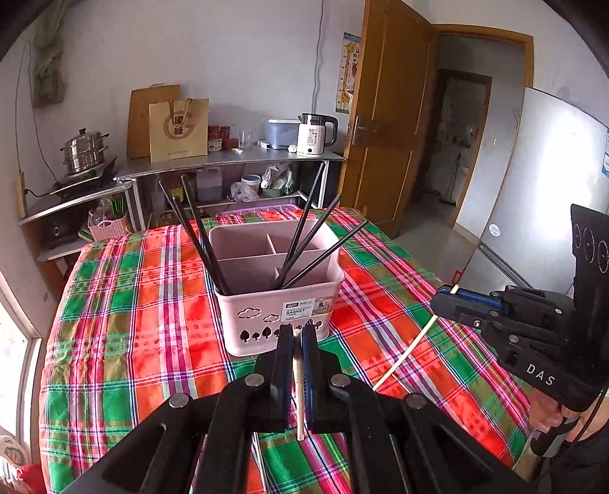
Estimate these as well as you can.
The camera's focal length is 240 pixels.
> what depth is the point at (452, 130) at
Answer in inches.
Roughly 113.9 inches
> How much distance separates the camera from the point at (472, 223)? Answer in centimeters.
Roughly 238.6 centimeters
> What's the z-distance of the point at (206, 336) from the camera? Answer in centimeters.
Roughly 30.2 centimeters
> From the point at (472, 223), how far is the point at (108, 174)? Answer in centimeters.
Roughly 332.6 centimeters
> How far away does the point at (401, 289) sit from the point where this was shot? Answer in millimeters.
Roughly 431 millimeters
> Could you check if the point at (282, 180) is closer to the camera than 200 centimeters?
Yes
